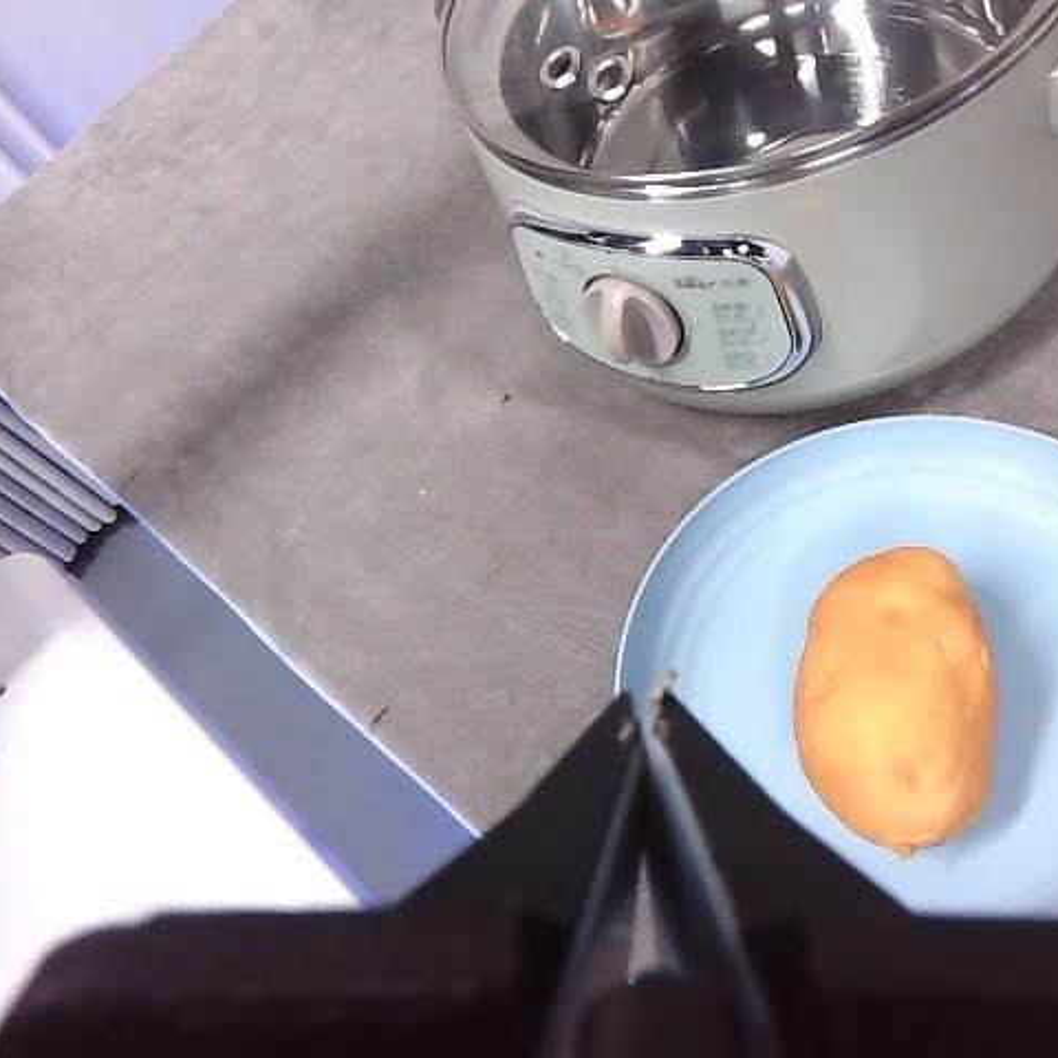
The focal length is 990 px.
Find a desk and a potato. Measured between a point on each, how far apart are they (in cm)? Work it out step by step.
Desk: pixel (298, 419), depth: about 50.9 cm
Potato: pixel (898, 697), depth: about 28.7 cm
Gap in the image plane: about 27.1 cm
Depth gap = 50.9 - 28.7 = 22.2 cm
Total distance = sqrt(gap in the image plane^2 + depth gap^2) = sqrt(27.1^2 + 22.2^2) = 35.0 cm
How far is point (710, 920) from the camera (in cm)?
8.4
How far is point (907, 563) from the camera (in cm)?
31.6
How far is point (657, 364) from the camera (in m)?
0.375
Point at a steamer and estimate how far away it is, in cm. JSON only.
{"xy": [915, 265], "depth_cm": 33.9}
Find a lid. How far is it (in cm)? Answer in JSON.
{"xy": [805, 89], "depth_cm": 46.5}
